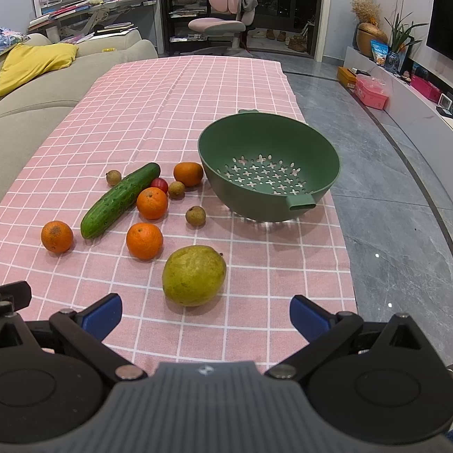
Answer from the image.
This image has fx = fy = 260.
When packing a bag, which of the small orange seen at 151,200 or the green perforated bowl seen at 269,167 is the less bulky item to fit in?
the small orange

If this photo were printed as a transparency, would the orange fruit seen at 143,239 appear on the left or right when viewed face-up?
left

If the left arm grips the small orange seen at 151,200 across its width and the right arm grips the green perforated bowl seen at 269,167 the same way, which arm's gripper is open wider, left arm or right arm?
right arm

